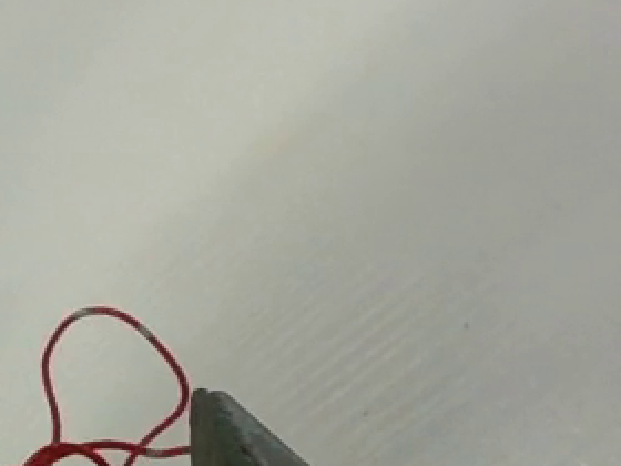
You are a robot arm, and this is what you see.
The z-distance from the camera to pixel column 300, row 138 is 30 cm.
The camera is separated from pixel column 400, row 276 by 27 cm.
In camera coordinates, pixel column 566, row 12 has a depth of 28 cm.
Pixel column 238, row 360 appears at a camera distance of 27 cm.
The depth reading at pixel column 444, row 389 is 25 cm.
